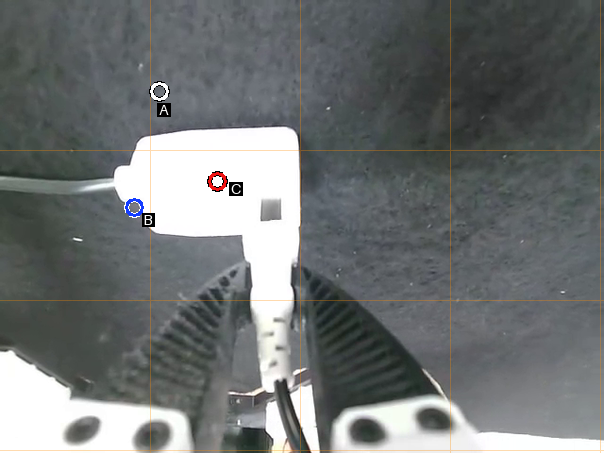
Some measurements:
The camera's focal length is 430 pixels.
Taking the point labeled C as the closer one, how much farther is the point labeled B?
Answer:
2.3 centimeters behind.
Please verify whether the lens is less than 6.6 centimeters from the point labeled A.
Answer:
nope
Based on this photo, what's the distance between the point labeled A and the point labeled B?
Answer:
About 4.9 centimeters, straight-line.
